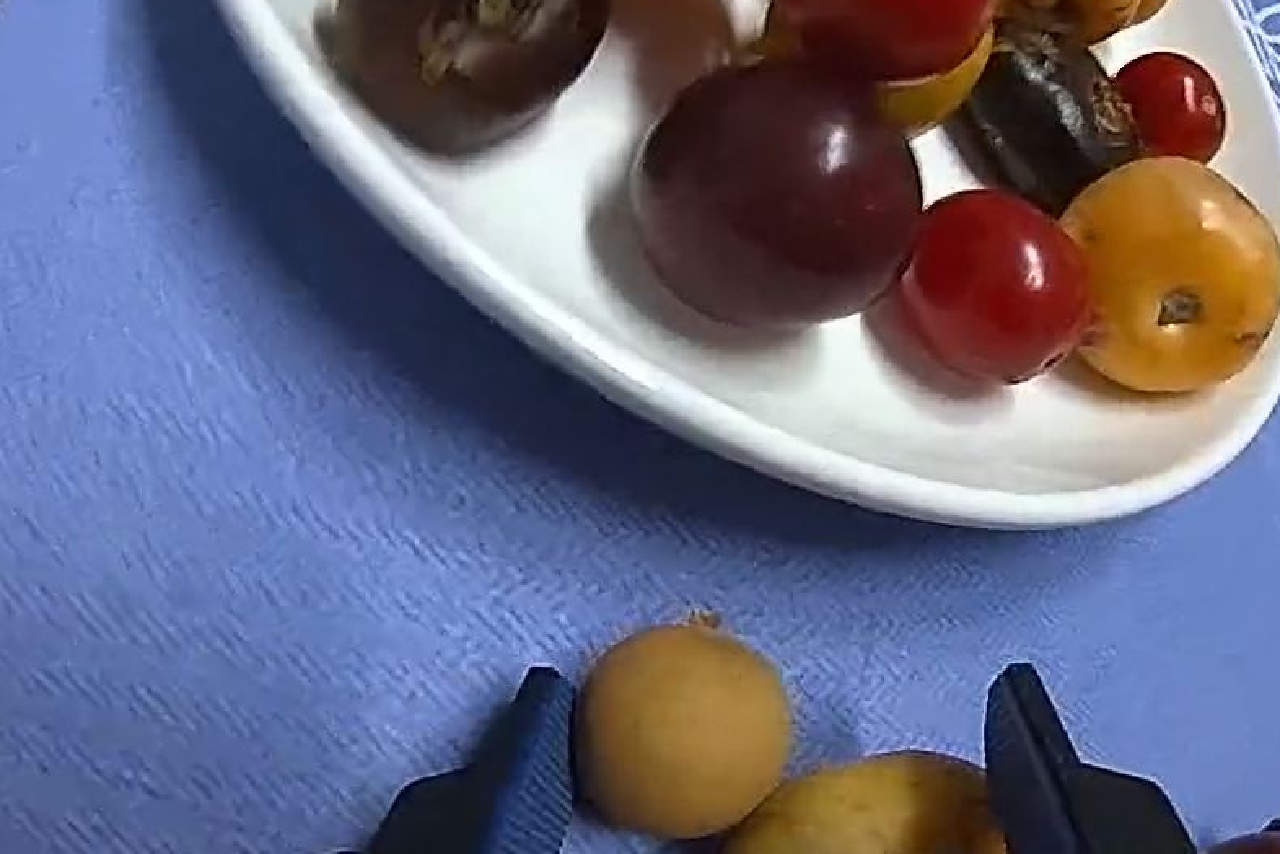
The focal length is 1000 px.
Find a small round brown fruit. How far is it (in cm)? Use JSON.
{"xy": [684, 714], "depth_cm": 11.3}
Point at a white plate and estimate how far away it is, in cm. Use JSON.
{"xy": [521, 222], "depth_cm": 13.6}
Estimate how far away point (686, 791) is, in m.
0.11
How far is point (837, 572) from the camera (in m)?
0.16
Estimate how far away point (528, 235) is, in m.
0.14
